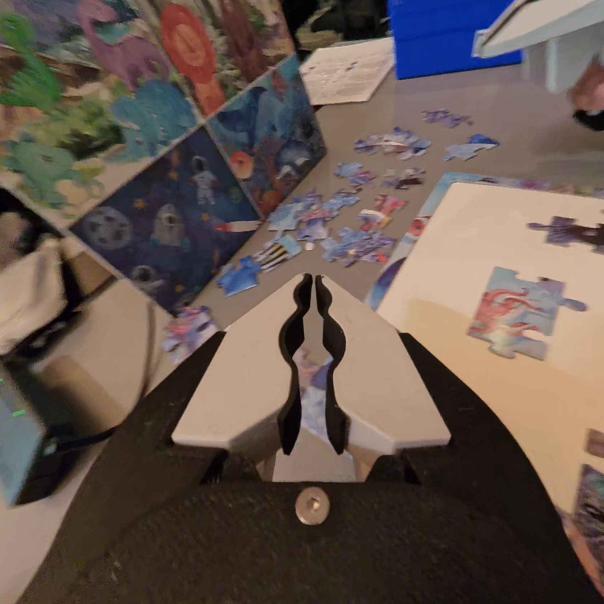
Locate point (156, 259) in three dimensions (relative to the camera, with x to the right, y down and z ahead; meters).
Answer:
(-0.126, -0.036, 0.266)

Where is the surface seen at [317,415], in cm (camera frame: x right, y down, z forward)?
(1.2, 7.9, 19.7)

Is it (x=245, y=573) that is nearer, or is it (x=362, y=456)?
(x=245, y=573)

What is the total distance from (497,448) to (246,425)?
56 millimetres

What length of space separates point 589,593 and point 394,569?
0.030 meters

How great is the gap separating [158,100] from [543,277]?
332mm

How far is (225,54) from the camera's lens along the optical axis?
277mm

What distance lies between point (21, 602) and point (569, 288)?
287 millimetres

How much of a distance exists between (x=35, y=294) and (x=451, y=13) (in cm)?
63.8

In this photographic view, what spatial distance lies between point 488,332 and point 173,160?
0.289 meters

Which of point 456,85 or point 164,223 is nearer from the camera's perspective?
point 164,223

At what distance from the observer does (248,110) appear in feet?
1.001

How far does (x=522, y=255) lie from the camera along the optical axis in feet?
0.740

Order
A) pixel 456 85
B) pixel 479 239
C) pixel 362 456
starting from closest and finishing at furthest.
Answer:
pixel 362 456, pixel 479 239, pixel 456 85

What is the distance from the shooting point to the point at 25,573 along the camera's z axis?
0.190 meters

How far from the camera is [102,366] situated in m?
0.280

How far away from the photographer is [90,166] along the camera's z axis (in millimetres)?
221

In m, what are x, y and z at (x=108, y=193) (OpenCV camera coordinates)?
(-0.145, -0.081, 0.231)

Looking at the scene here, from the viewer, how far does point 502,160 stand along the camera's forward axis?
0.980ft

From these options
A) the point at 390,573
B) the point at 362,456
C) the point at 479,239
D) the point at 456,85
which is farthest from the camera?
the point at 456,85

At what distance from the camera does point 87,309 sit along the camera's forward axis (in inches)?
13.28

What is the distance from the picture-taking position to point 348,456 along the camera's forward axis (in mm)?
176

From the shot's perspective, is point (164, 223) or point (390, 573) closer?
point (390, 573)
